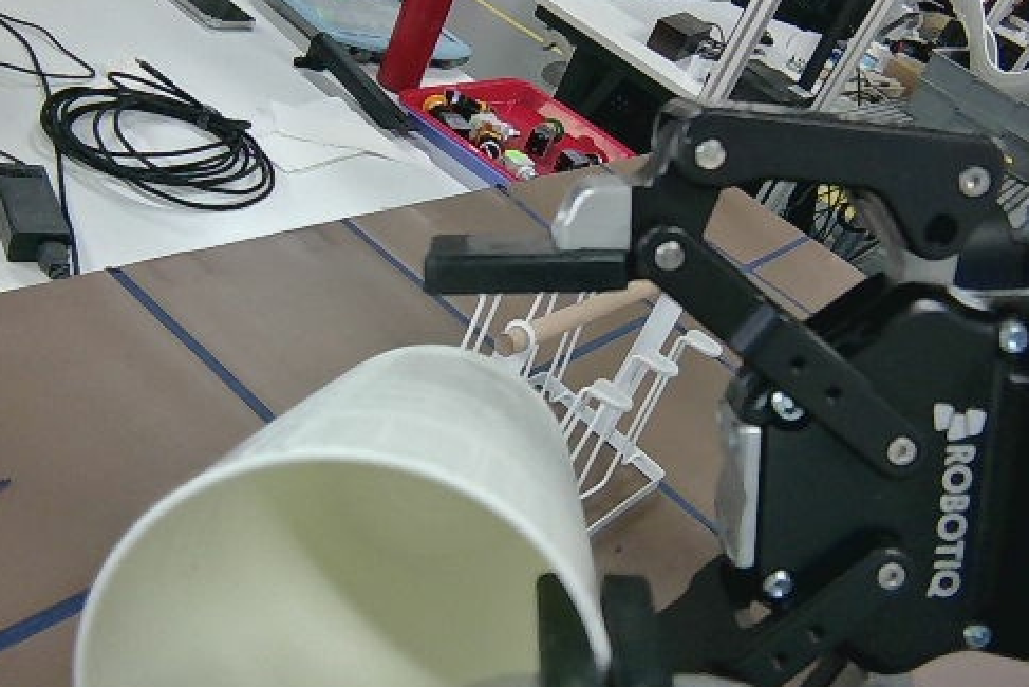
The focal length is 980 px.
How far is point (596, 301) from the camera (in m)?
0.60
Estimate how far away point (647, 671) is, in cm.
12.6
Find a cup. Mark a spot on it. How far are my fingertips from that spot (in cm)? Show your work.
Where the fingertips would meet: at (607, 634), depth: about 16.0 cm
Cup: at (345, 573), depth: about 20.5 cm
Forward = object depth - fingertip depth = 20.5 - 16.0 = 4.5 cm
Right of the fingertips: about -5.1 cm
Down from the fingertips: about 0.3 cm
Distance = sqrt(forward^2 + right^2 + down^2) = sqrt(4.5^2 + (-5.1)^2 + 0.3^2) = 6.8 cm
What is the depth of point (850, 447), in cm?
18.5
